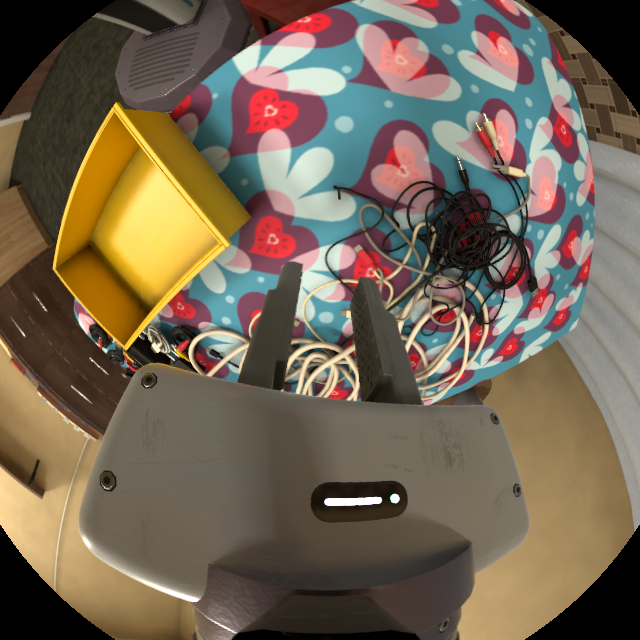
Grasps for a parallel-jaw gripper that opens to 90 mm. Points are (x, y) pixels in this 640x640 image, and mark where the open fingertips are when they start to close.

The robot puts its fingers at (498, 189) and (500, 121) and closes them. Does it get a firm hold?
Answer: Yes

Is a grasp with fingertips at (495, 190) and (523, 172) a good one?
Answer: No

